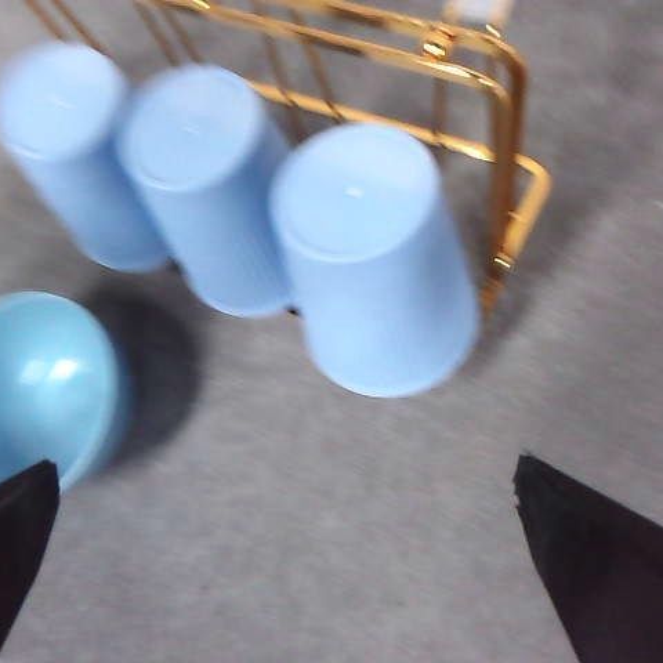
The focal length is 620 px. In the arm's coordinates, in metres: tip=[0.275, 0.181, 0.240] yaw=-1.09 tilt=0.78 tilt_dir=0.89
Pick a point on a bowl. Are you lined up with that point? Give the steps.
Bowl: pixel (21, 392)
Where the gripper would land if lowered straight down: (440, 521)
Gap right in the picture ≈ -0.244 m
Gap up in the picture ≈ 0.074 m
Picture right, in the arm's axes = (cos(yaw), sin(yaw)) = (cos(-1.09), sin(-1.09)) = (0.462, -0.887)
Picture up, in the arm's axes = (-sin(yaw), cos(yaw)) = (0.887, 0.462)
Move = gap right * picture right + gap up * picture up = -0.244 * (0.462, -0.887) + 0.074 * (0.887, 0.462) = (-0.047, 0.251) m
Target = tip + move = (0.275, 0.181) + (-0.047, 0.251) = (0.228, 0.432) m
Distance to move = sqrt((-0.047)^2 + 0.251^2) = 0.255 m
Lined up (within 0.02 m)? 0.255 >= 0.02, so no
